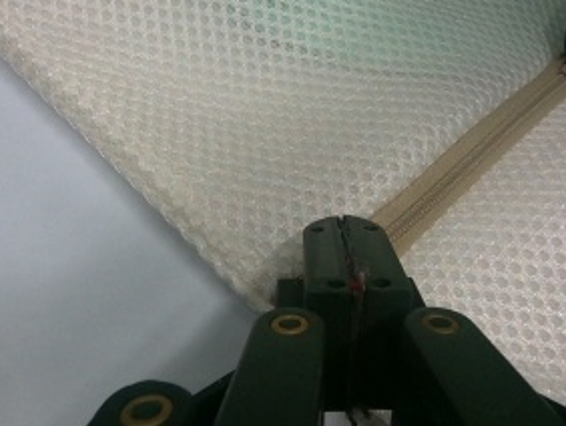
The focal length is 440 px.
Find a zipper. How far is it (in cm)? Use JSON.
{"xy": [410, 214], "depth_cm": 11.0}
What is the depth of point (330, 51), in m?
0.144
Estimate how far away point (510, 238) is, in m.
0.109
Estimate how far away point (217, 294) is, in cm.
11.1
